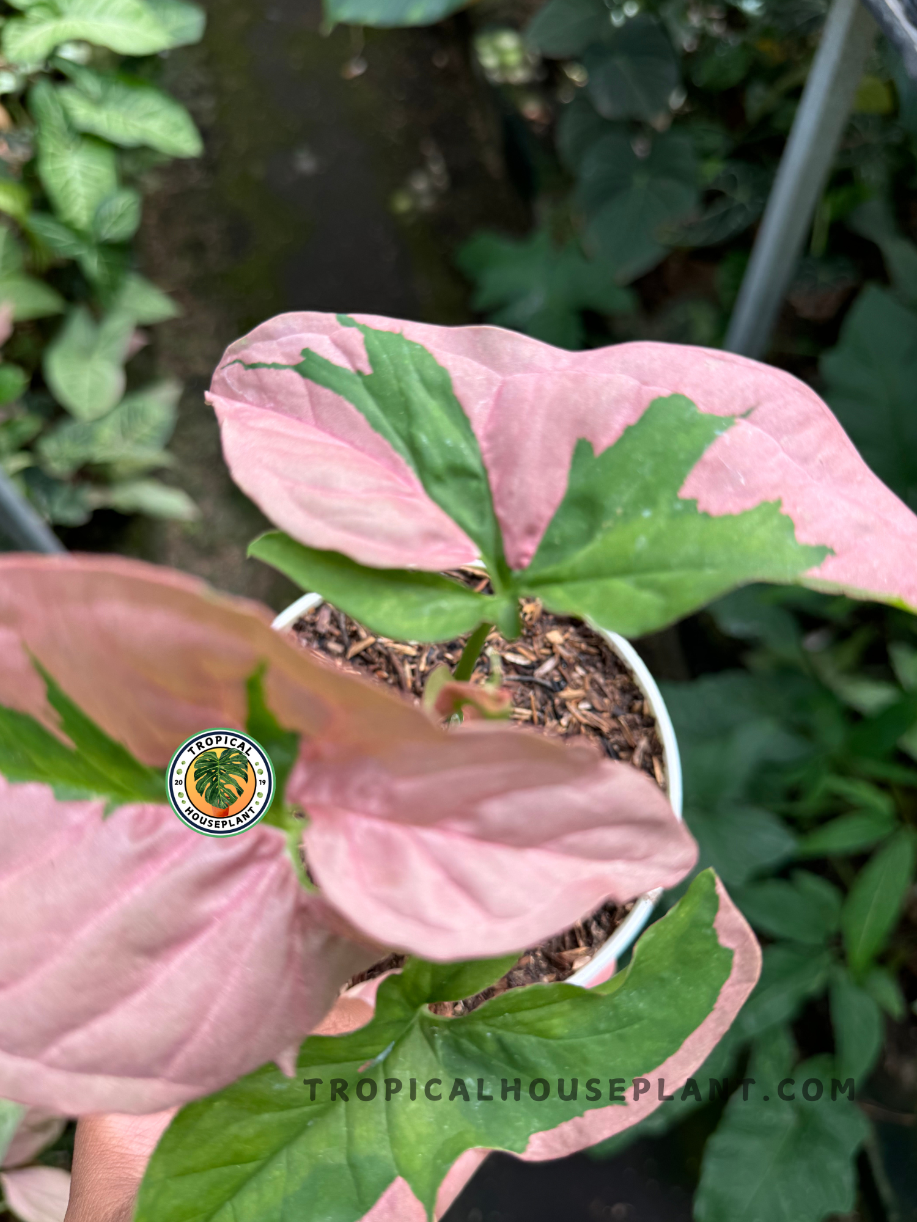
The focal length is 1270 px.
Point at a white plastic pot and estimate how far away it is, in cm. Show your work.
Location: (671, 788)
Edge pixels: (319, 594), (660, 894)
Apparent size = √((660 − 319)² + (894 − 594)²) = 454 px
True size ≈ 13.1 cm
Depth = focal length × true size / apparent size = 1270 × 13.1 / 454 = 36.6 cm
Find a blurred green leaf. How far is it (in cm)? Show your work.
Location: (539, 286)
Edge pixels: (456, 260), (632, 308)
Apparent size = √((632 − 456)² + (308 − 260)²) = 182 px
True size ≈ 10.3 cm
Depth = focal length × true size / apparent size = 1270 × 10.3 / 182 = 71.9 cm
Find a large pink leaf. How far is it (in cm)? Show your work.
Location: (485, 843)
Edge pixels: (305, 850), (687, 836)
Apparent size = √((687 − 305)² + (850 − 836)²) = 382 px
True size ≈ 7.2 cm
Depth = focal length × true size / apparent size = 1270 × 7.2 / 382 = 23.9 cm
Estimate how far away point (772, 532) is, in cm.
27.0
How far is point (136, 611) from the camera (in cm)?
23.7
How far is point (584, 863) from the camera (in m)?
0.237
